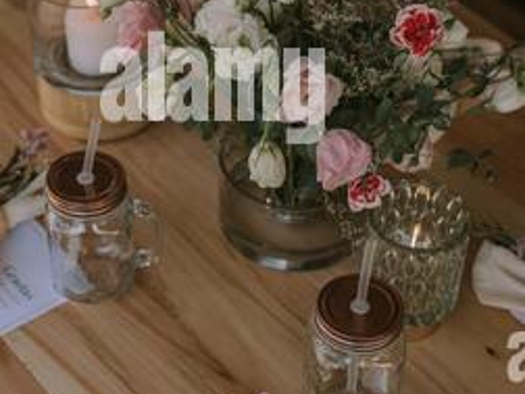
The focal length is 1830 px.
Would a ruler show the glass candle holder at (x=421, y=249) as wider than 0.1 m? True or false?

false

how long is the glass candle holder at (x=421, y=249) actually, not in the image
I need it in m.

~0.123 m

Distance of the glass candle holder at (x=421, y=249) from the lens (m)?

~1.460 m

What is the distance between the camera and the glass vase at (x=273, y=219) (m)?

~1.557 m

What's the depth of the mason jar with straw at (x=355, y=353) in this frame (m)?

~1.384 m

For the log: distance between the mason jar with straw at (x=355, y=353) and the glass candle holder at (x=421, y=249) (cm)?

~12.1 cm

